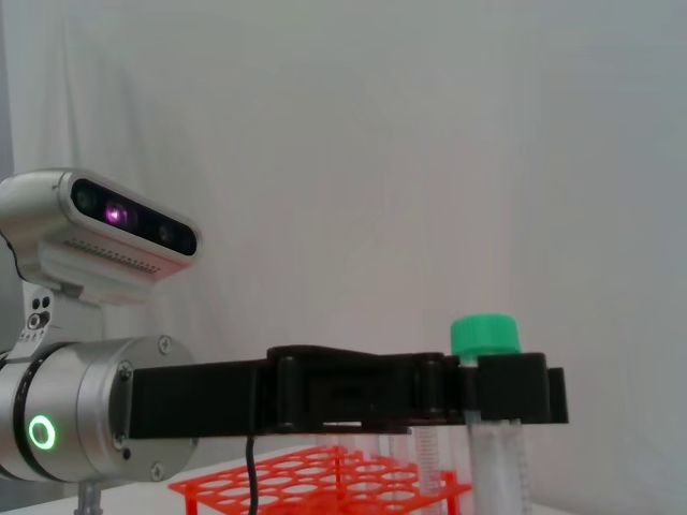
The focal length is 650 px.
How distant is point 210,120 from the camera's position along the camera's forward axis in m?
1.07

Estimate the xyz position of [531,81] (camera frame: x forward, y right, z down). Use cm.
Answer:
(61.3, 16.9, -16.7)

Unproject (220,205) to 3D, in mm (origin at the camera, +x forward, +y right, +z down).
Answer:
(1058, -212, -87)

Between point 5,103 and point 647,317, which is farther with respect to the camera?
point 5,103

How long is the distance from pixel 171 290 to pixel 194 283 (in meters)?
0.09

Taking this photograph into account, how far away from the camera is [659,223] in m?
0.53

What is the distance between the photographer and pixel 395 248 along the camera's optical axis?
757mm

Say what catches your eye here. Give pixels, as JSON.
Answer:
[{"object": "tube", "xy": [492, 456]}]

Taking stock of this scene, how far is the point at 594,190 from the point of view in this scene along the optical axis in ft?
1.86

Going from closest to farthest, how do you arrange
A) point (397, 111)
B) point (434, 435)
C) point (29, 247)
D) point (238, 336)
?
point (29, 247) < point (434, 435) < point (397, 111) < point (238, 336)

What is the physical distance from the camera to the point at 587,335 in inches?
22.82

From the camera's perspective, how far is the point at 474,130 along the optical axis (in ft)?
2.18

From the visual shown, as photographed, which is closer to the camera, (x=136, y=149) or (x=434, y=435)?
(x=434, y=435)

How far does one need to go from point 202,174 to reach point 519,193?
63.1 centimetres

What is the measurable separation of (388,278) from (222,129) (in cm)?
43.8

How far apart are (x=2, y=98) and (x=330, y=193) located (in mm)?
905

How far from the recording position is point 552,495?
61.5cm

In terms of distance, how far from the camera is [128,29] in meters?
1.27
